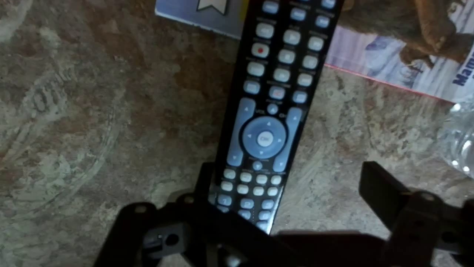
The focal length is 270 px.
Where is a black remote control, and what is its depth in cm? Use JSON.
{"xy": [290, 26], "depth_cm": 12.5}
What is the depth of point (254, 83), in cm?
13.3
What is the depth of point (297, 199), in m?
0.210
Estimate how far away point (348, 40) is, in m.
0.165
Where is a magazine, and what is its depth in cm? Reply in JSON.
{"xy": [412, 58], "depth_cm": 17.7}
